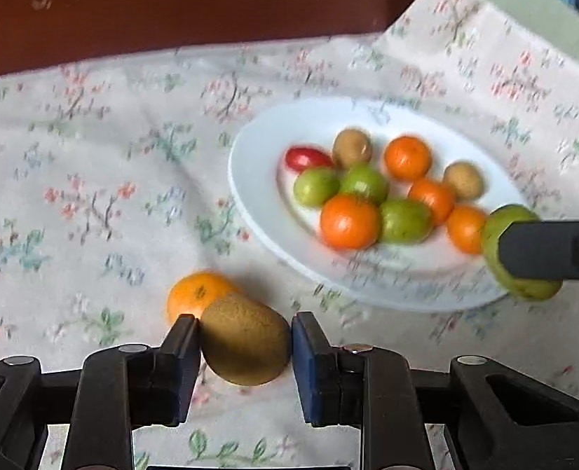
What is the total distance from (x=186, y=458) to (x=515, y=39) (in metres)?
0.42

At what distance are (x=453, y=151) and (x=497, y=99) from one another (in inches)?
4.67

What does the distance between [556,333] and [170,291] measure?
217 millimetres

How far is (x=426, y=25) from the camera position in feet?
1.54

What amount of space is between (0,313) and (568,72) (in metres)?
0.44

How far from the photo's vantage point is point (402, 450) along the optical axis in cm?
7.1

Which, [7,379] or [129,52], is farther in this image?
[129,52]

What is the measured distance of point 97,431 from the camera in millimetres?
73

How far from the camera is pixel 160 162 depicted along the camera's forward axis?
1.045 feet

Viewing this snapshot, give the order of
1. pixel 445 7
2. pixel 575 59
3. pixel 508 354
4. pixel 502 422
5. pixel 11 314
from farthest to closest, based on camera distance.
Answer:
1. pixel 445 7
2. pixel 575 59
3. pixel 508 354
4. pixel 11 314
5. pixel 502 422

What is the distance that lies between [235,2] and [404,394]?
390mm

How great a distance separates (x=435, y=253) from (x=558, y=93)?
0.22 meters

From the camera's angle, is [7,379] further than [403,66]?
No

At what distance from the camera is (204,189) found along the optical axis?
0.31 m

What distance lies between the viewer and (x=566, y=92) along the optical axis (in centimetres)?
39.3

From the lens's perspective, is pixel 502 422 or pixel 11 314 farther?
pixel 11 314

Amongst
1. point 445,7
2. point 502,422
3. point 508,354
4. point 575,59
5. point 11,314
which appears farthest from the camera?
point 445,7

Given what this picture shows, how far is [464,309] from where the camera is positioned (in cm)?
26.1

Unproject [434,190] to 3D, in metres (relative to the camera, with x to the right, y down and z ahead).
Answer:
(0.088, -0.026, 0.308)

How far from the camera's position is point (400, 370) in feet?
0.32

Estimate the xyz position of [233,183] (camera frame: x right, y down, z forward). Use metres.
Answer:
(-0.032, -0.030, 0.297)

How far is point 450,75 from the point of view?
48.4 centimetres

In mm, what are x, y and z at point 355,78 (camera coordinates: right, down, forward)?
(61, -140, 452)
